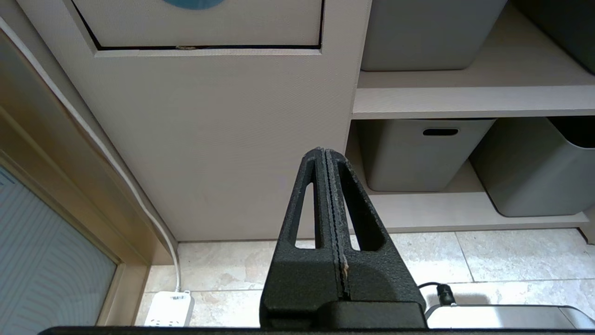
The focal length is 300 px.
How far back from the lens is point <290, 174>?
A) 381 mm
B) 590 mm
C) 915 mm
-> B
